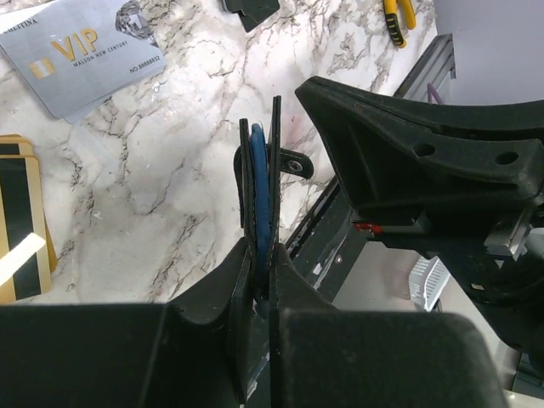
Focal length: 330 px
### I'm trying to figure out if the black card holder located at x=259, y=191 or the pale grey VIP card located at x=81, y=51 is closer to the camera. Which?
the black card holder

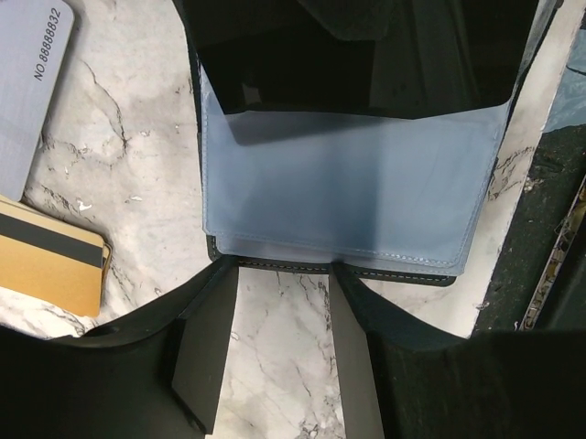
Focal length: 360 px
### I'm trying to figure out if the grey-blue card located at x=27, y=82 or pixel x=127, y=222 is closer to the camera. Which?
the grey-blue card located at x=27, y=82

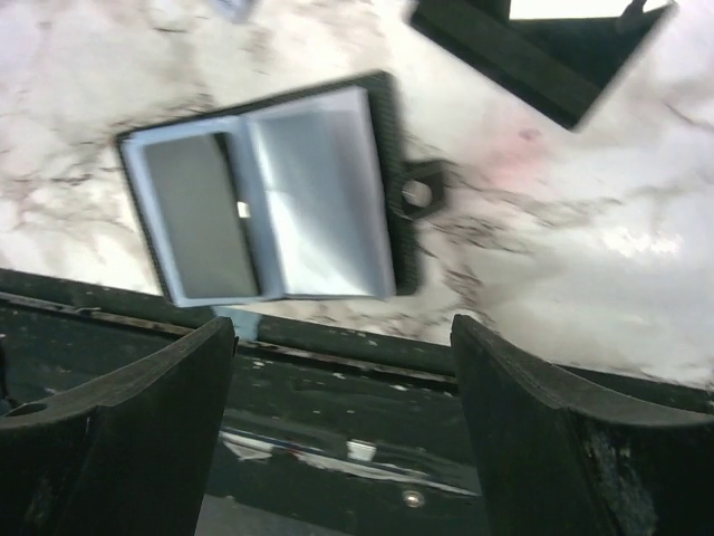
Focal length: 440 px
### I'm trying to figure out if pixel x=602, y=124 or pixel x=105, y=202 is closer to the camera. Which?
pixel x=602, y=124

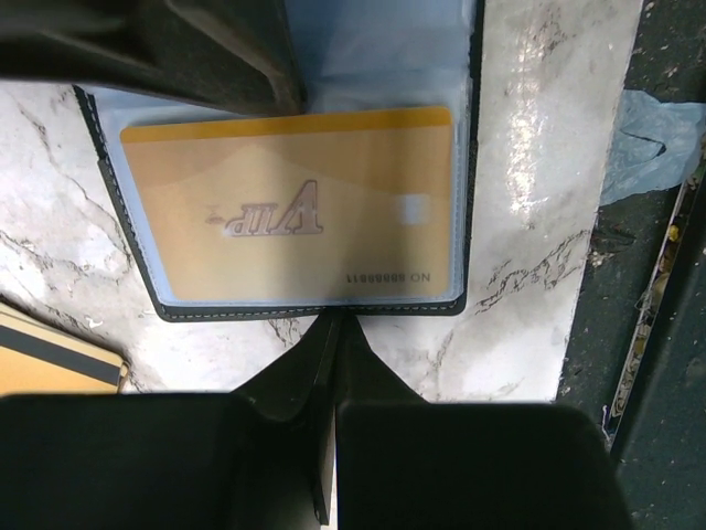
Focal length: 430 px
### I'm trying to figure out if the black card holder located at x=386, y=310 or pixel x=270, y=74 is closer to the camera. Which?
pixel x=270, y=74

